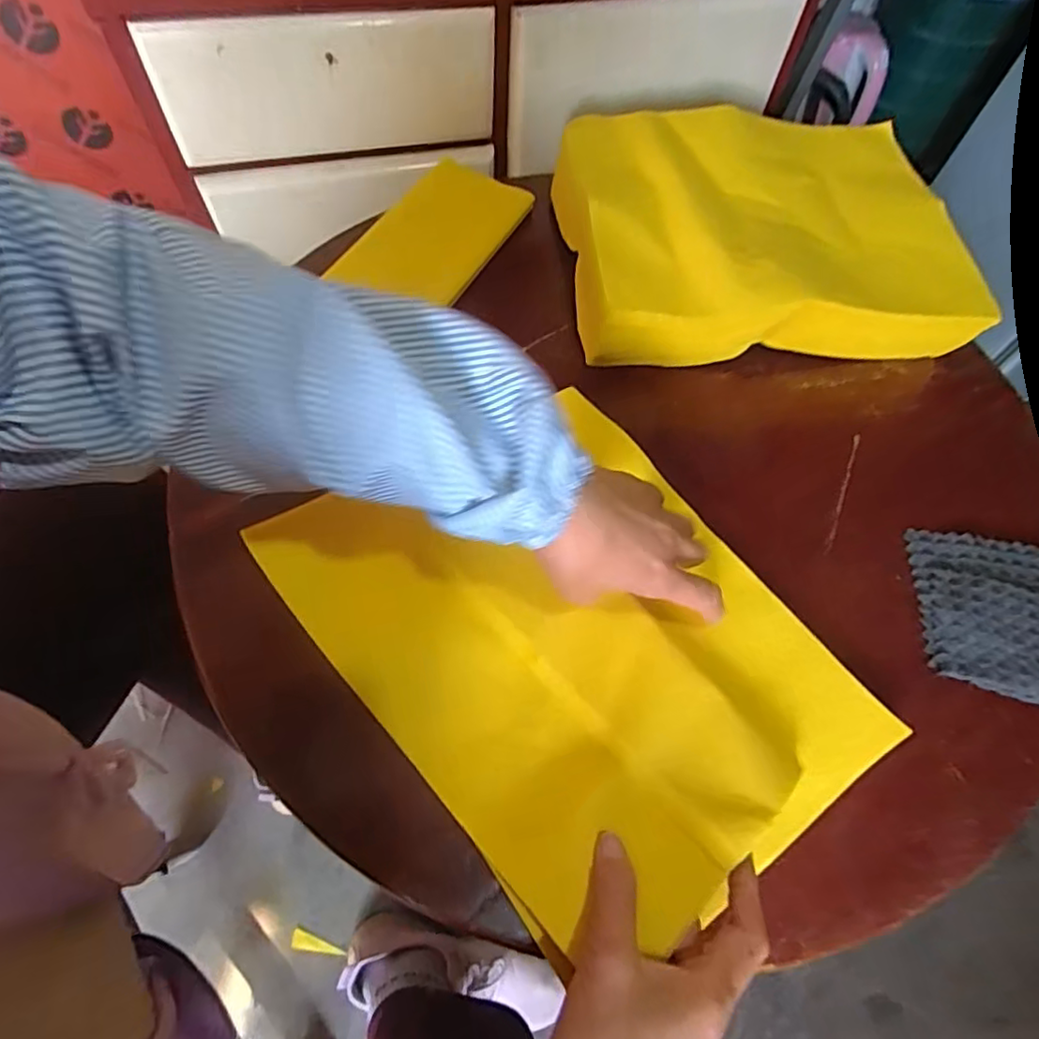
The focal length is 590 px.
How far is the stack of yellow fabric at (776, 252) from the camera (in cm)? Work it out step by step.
Opposite edges: (565, 241), (957, 228)
Real size ≈ 37.8 cm
Size in pixels = √((957 - 565)² + (241 - 228)²) = 392 px
Distance from the camera = focal length · real size / size in pixels = 590 · 37.8 / 392 = 56.9 cm
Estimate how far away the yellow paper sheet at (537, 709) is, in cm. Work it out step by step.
Opposite edges: (321, 497), (715, 920)
Real size ≈ 38.7 cm
Size in pixels = √((715 - 321)² + (920 - 497)²) = 578 px
Distance from the camera = focal length · real size / size in pixels = 590 · 38.7 / 578 = 39.5 cm
